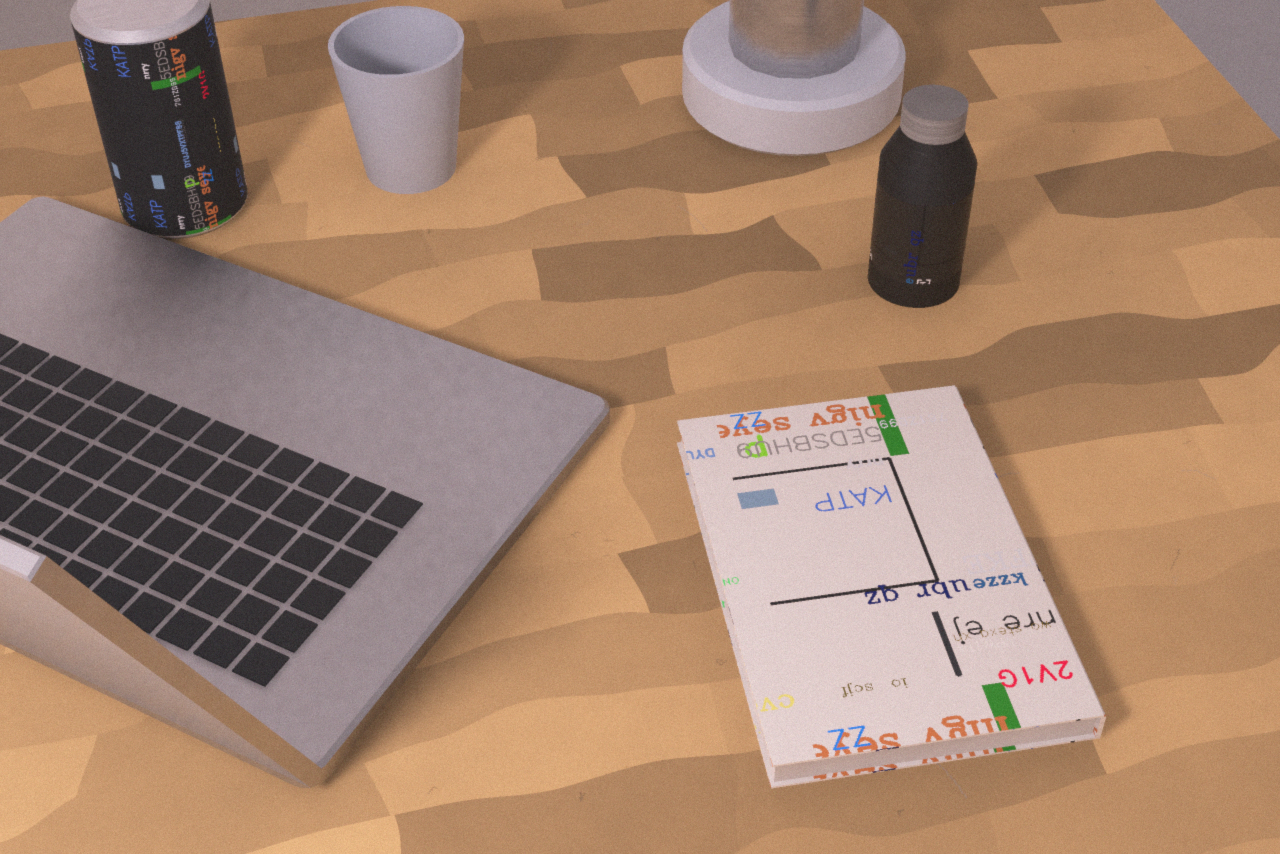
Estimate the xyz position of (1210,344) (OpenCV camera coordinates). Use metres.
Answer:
(0.273, -0.039, 0.844)

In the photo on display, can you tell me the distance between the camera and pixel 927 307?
2.840 feet

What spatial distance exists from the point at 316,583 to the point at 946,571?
0.257 metres

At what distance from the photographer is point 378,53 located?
0.935 m

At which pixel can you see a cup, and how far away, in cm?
(406, 105), 89.1 cm

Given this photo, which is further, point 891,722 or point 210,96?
point 210,96

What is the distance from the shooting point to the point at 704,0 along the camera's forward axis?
108.0cm

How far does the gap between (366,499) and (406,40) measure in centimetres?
29.6

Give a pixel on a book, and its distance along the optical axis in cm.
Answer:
(879, 588), 71.5 cm

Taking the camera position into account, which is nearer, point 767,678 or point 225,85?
point 767,678

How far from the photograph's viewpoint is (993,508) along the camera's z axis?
74.6cm

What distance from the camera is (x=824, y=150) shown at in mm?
954

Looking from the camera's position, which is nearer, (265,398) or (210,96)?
(265,398)

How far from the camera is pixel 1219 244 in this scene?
0.900 metres

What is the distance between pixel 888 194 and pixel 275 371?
0.978 ft

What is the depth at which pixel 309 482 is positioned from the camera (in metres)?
0.764

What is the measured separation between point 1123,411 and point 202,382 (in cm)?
42.4

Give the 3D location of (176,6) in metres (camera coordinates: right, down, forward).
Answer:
(-0.221, -0.201, 0.843)

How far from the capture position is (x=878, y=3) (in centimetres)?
107.5
